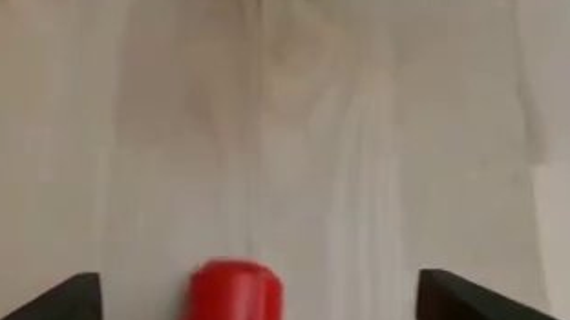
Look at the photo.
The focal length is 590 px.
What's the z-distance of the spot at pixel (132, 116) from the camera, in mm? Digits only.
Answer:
192
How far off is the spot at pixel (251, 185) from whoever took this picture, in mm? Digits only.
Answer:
193
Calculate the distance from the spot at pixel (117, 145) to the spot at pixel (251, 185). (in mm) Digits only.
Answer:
46
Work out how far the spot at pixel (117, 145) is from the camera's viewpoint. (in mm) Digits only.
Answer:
188
